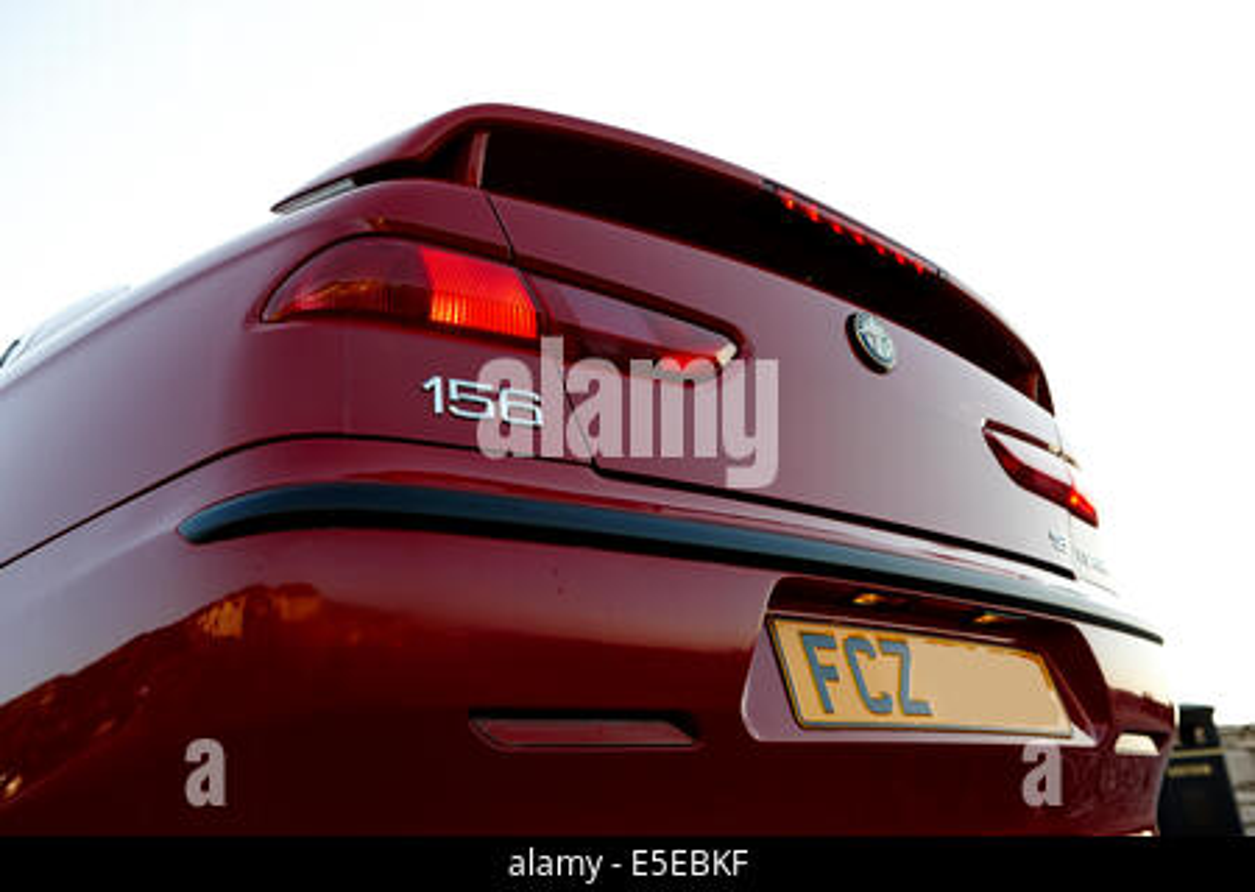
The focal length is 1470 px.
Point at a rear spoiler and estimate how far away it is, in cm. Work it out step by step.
Pixel: (693, 218)
Opposite edges: (363, 151), (1038, 363)
Apparent size = sqrt((1038 - 363)^2 + (363 - 151)^2) = 708 px
Physical size: about 97.5 cm
Distance = focal length * physical size / apparent size = 1470 * 97.5 / 708 = 202.4 cm
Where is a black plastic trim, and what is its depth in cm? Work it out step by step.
Pixel: (623, 542)
Opposite edges: (179, 525), (1158, 642)
Apparent size = sqrt((1158 - 179)^2 + (642 - 525)^2) = 986 px
Physical size: about 105.1 cm
Distance = focal length * physical size / apparent size = 1470 * 105.1 / 986 = 156.7 cm
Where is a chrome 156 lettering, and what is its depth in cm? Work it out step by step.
Pixel: (483, 402)
Opposite edges: (422, 388), (542, 413)
Apparent size = sqrt((542 - 422)^2 + (413 - 388)^2) = 123 px
Physical size: about 13.4 cm
Distance = focal length * physical size / apparent size = 1470 * 13.4 / 123 = 160.1 cm
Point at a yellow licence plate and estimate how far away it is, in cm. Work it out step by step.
Pixel: (913, 681)
Opposite edges: (776, 656), (1061, 703)
Apparent size = sqrt((1061 - 776)^2 + (703 - 656)^2) = 289 px
Physical size: about 36.2 cm
Distance = focal length * physical size / apparent size = 1470 * 36.2 / 289 = 184.1 cm
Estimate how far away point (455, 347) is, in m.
1.626
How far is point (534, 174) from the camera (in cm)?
188.1
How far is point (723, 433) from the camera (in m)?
1.778
